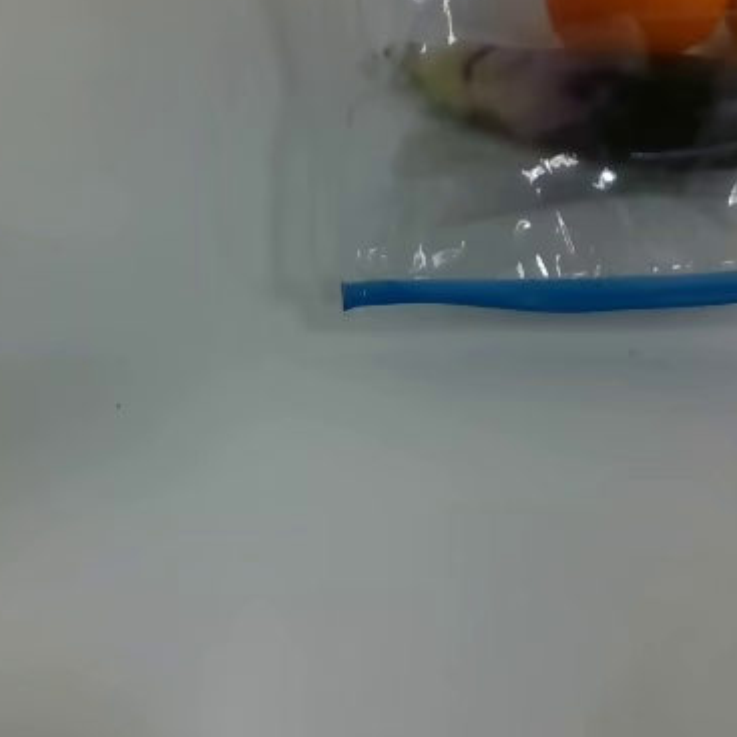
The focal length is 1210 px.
Where's the bag located at (629, 173) relative to the claw, left or right?
Options: left | right
right

How far forward is the bag located at (629, 173), measured from the fingertips along where the gripper points?
Options: 67.7 cm | 119.7 cm | 38.3 cm
38.3 cm

